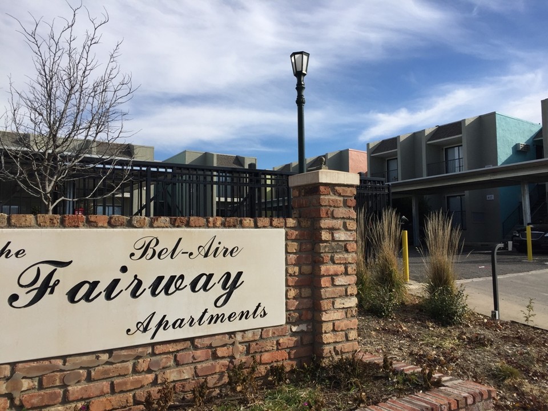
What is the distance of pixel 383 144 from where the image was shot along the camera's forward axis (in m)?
33.0

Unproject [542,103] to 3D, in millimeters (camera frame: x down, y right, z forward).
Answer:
(-5711, 14969, 23969)

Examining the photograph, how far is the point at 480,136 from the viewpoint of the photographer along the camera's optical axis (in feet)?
87.7

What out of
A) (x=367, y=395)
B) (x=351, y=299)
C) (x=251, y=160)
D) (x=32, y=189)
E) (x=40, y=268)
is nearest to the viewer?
(x=40, y=268)

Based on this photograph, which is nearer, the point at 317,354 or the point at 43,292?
the point at 43,292

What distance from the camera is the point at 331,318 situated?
362 cm

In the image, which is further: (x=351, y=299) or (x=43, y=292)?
(x=351, y=299)

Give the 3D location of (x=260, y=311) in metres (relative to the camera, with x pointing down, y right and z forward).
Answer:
(0.84, -0.11, 3.43)

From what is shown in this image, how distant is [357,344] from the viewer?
3.82 m

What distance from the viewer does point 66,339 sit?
2693mm

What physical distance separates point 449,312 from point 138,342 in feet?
13.7

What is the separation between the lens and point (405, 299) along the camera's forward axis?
640cm

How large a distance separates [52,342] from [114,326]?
0.37m

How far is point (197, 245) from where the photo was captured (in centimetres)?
320

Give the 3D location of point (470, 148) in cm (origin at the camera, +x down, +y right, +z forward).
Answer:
(-352, 1206, 2638)

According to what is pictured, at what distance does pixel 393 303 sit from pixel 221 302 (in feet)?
10.8

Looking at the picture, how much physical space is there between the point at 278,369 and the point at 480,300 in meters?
4.79

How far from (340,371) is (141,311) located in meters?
1.65

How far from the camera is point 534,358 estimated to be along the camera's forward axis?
446cm

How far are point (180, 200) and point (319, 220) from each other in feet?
15.4

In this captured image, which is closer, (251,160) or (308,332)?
(308,332)

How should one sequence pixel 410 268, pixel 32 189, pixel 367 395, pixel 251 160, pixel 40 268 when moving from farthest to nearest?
pixel 251 160 > pixel 410 268 > pixel 32 189 > pixel 367 395 > pixel 40 268

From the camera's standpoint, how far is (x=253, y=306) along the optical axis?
340cm
